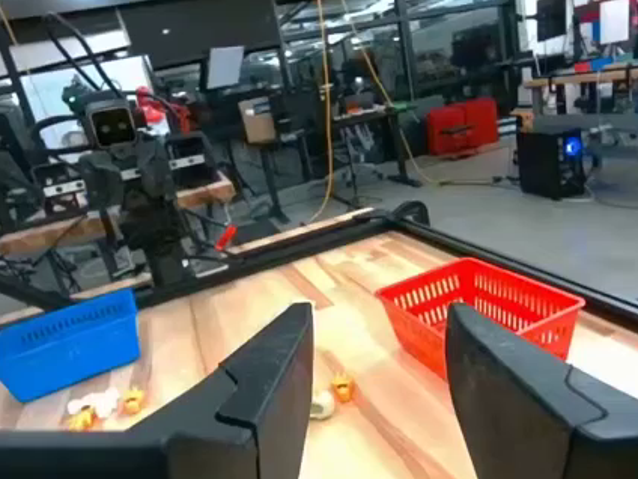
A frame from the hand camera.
Is the gripper more to the left than the red basket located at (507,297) is?
[1] No
[2] Yes
=> [2] Yes
If I'm looking through this camera, how far away is the red basket?
[1] 25.3 cm
[2] 7.9 cm
[3] 45.1 cm
[4] 14.1 cm
=> [3] 45.1 cm
